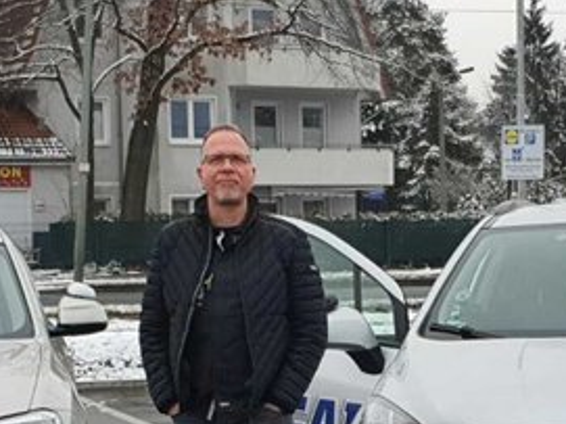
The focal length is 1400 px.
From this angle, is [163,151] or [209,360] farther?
[163,151]

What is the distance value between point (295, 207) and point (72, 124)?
27.6ft

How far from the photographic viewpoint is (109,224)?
3768 cm

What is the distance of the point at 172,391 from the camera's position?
4727 mm

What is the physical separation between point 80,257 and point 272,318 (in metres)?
19.5

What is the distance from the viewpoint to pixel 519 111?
26.3 metres

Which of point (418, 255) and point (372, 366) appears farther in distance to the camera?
point (418, 255)

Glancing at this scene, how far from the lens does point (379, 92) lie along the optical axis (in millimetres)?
48365

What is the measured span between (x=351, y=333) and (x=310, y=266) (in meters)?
0.69

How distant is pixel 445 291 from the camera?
18.6 ft

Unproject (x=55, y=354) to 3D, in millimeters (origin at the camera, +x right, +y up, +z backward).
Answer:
(-977, -611, -6043)

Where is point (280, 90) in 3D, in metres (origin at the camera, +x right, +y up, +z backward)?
(-0.06, 4.09, -47.25)

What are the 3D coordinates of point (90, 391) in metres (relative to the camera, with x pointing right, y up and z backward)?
(-1.87, -1.75, -13.65)

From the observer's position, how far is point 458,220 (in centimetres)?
4067

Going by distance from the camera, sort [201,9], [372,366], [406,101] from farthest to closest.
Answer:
[406,101] > [201,9] > [372,366]

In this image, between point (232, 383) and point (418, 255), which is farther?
point (418, 255)

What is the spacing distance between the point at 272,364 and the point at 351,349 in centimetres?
94

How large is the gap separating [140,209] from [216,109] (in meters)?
8.66

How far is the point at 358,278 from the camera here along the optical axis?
654 cm

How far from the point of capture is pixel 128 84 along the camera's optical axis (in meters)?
37.5

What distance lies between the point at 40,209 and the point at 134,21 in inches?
347

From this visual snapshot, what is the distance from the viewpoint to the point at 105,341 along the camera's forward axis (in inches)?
635

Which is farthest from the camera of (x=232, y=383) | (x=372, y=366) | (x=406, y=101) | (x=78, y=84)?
(x=406, y=101)
